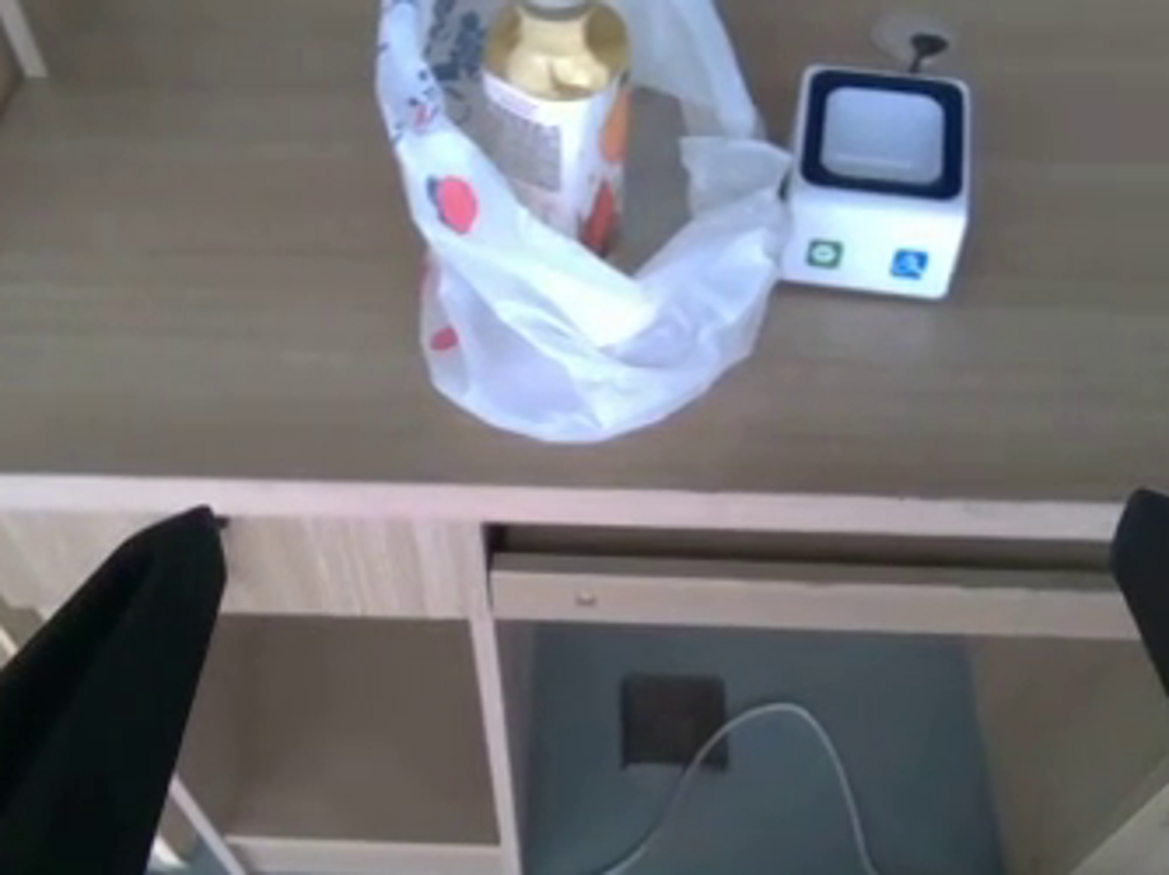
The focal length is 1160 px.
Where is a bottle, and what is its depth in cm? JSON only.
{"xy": [551, 78], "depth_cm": 52.2}
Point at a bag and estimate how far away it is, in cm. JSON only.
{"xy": [575, 351], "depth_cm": 51.5}
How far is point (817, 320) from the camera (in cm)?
62.2
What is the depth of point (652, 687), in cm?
129.8
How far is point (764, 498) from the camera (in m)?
0.557
